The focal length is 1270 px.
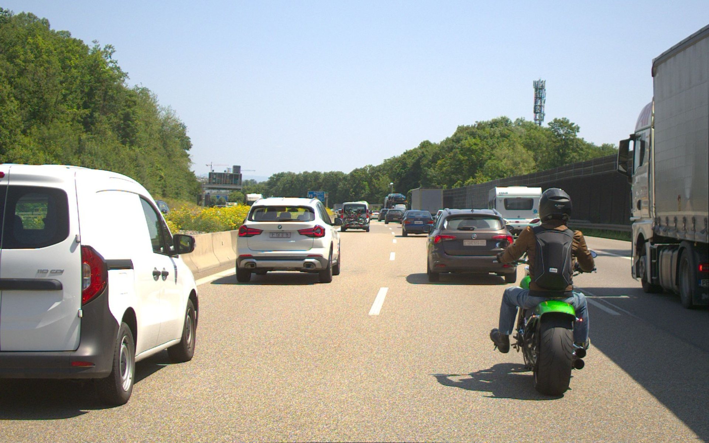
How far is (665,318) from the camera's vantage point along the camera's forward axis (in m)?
17.9

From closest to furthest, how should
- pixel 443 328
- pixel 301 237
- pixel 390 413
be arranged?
pixel 390 413, pixel 443 328, pixel 301 237

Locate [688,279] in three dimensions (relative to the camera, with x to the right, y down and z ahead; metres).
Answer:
(5.24, 0.97, 19.72)

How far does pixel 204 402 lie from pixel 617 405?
10.6 ft

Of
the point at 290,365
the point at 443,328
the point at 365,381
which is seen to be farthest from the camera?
the point at 443,328

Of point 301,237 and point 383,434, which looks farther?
point 301,237

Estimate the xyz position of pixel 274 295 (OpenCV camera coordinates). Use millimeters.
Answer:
(-1328, 1331, 21513)

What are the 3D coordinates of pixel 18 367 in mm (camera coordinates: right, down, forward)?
(-2115, 946, 8020)

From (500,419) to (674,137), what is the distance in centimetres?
1244

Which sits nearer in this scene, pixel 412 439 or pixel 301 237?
pixel 412 439

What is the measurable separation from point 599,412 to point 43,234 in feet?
14.2

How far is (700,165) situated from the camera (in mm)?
18574

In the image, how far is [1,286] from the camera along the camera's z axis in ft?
26.3

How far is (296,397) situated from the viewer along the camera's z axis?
33.5ft

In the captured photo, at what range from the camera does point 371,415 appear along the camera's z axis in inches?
365

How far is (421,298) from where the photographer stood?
68.8ft

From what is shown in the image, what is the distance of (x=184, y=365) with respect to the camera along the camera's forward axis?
11.5m

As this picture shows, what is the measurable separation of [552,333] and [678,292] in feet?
37.1

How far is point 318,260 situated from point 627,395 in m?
13.2

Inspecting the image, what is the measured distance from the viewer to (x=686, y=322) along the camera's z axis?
1720 centimetres

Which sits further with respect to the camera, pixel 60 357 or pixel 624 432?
pixel 624 432

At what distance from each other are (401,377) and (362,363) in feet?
3.40

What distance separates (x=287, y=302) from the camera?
1988 centimetres
